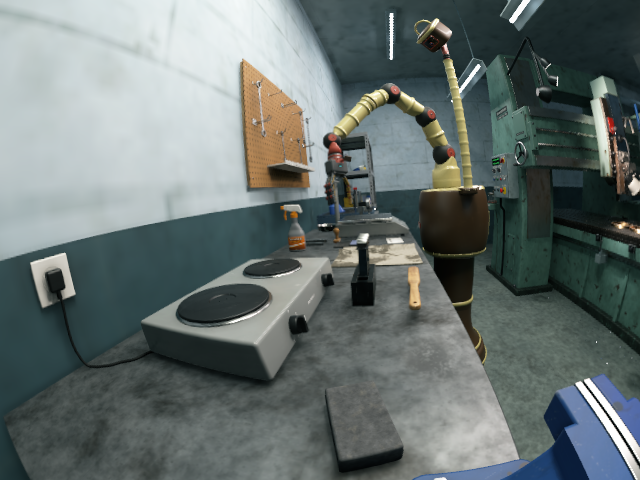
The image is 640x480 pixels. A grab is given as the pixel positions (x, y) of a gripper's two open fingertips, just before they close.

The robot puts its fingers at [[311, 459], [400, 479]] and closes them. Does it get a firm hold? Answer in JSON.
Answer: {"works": false, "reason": "slips"}

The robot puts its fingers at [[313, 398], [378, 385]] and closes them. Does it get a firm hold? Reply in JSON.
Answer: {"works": false, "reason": "slips"}

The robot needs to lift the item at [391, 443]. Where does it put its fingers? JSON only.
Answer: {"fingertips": [[321, 434], [395, 419]]}

